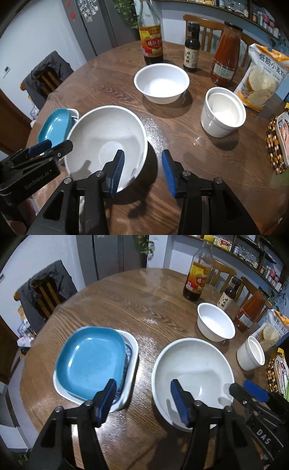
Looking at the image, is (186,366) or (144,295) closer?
(186,366)

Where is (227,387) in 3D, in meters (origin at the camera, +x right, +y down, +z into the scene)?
(0.137, 0.058, 0.142)

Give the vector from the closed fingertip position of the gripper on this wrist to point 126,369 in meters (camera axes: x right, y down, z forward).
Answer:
(-0.029, -0.008, 0.042)

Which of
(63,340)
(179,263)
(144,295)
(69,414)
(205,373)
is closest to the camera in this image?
(69,414)

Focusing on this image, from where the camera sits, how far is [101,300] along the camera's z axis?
11.46 inches

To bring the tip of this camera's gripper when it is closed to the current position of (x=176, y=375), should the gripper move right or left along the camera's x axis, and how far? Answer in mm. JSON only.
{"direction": "right", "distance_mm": 55}

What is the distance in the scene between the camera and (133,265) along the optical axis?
38.83 inches

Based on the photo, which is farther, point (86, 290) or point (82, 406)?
point (86, 290)

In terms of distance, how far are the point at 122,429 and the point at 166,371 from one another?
0.394ft

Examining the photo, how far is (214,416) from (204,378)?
13.6 cm

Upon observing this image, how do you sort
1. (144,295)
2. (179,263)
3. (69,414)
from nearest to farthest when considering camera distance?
(69,414) < (144,295) < (179,263)

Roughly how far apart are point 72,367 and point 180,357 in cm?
19.6

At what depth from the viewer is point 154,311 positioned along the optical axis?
0.276 metres

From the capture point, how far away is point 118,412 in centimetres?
16.0

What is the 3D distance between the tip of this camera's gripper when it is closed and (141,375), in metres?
0.063

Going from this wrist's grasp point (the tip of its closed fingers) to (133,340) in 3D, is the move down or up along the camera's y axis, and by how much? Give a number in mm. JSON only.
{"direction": "up", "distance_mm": 58}

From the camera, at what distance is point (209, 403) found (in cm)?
15.2

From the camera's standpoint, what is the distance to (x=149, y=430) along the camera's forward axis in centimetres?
14.8

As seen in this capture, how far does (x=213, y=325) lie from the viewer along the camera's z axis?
0.262 meters

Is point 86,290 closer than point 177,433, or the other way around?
point 177,433

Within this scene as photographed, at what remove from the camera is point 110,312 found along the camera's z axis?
266mm

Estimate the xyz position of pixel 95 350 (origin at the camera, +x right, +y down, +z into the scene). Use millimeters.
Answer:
(-94, -5, 195)

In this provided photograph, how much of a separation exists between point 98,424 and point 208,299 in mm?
476

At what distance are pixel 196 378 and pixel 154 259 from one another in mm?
1397

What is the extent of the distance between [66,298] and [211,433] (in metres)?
1.092

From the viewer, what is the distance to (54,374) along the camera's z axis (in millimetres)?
150

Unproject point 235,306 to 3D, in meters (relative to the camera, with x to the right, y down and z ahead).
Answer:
(0.437, -0.225, 0.369)
